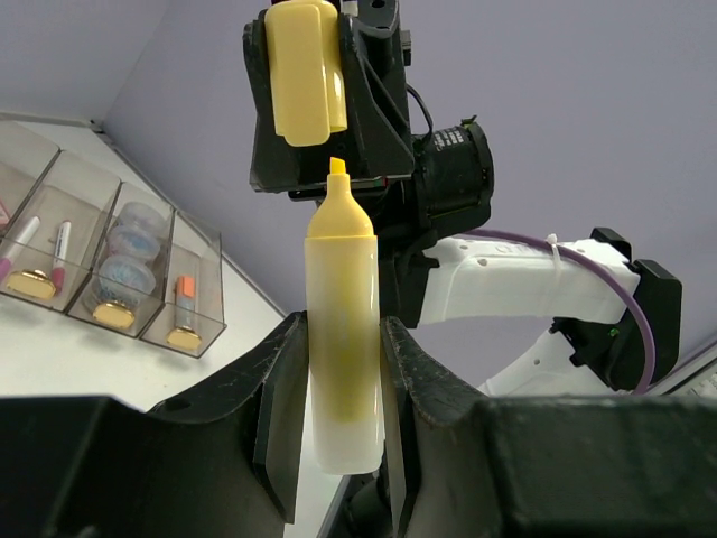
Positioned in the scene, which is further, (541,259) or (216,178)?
(216,178)

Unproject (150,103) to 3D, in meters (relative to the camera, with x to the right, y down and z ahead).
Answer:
(-0.389, -0.316, 0.801)

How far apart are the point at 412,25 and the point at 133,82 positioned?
518mm

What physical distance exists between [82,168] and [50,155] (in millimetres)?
37

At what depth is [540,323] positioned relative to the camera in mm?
720

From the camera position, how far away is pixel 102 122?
830mm

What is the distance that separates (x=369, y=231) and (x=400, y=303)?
192mm

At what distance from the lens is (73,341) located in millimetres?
448

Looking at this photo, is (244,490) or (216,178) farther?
(216,178)

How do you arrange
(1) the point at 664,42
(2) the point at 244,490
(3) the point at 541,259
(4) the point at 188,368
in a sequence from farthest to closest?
(1) the point at 664,42 → (4) the point at 188,368 → (3) the point at 541,259 → (2) the point at 244,490

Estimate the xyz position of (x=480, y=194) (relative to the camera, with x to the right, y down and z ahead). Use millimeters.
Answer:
(81, -55, 300)

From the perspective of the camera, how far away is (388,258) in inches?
12.11

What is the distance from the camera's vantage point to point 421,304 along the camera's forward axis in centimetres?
33.3

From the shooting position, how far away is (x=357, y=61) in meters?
0.140

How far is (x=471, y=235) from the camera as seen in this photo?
36.1cm

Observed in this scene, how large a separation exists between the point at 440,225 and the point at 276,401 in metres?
0.246

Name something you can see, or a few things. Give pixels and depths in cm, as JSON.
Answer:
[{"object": "containers", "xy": [106, 263], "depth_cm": 48.9}, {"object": "yellow marker", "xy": [342, 337], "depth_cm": 13.9}]

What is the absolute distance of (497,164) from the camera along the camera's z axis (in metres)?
0.671
